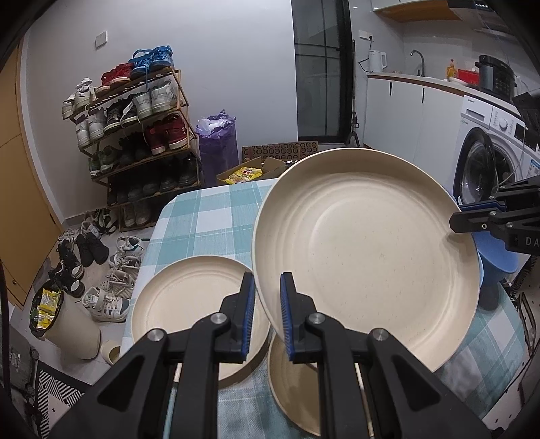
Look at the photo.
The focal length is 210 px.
Prompt: What is the true 3D distance from point (x=182, y=286) to point (x=270, y=281), in cm?
Response: 21.4

Prompt: Tell me the distance from the viewpoint to point (x=259, y=268). [cm]
Response: 12.6

Prompt: Locate a cardboard box and estimate the distance from the camera (cm). Answer "n/a" if you can't see it.
Response: (x=249, y=172), 96.9cm

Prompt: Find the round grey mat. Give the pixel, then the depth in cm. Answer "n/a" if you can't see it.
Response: n/a

Prompt: I'm checking: the small beige plate at (x=293, y=388) further than 8cm from the camera? Answer "n/a" if you can't see it.
Response: yep

